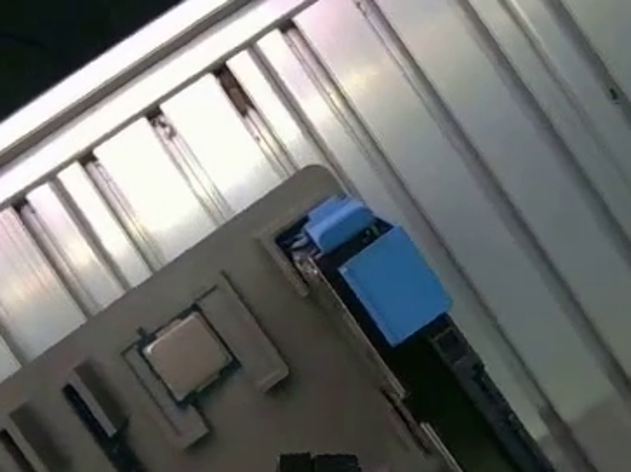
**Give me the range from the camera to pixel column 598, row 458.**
35.6 cm.

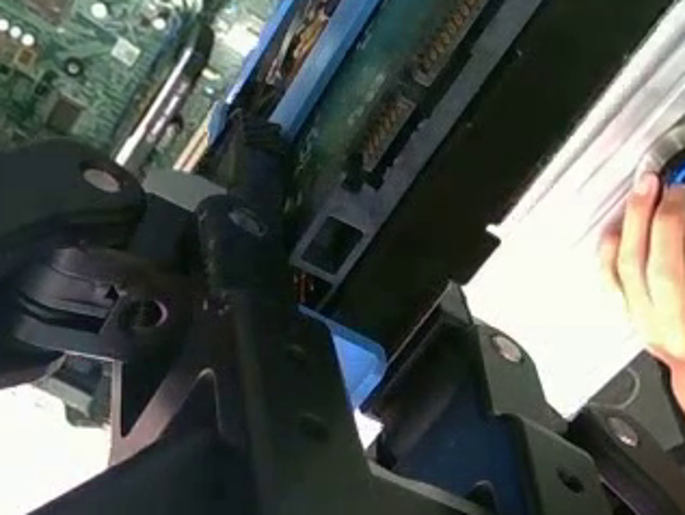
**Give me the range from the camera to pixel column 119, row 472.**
7.5 cm.

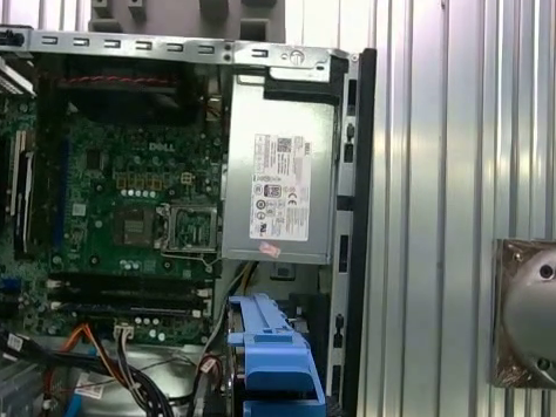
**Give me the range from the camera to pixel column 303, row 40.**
52.4 cm.

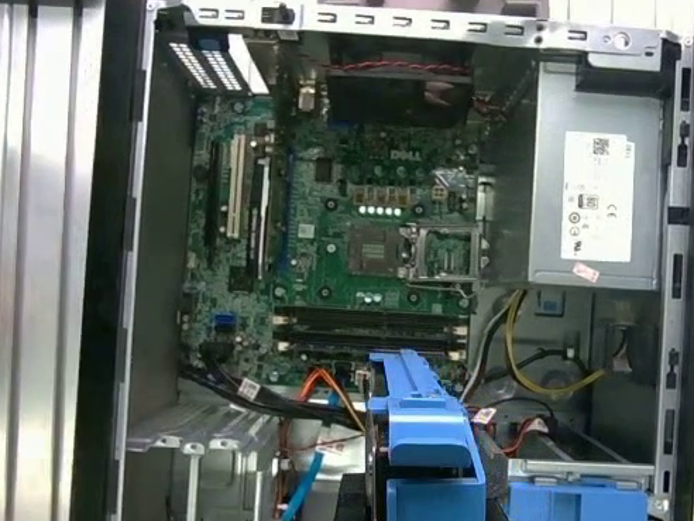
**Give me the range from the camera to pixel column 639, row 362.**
32.4 cm.

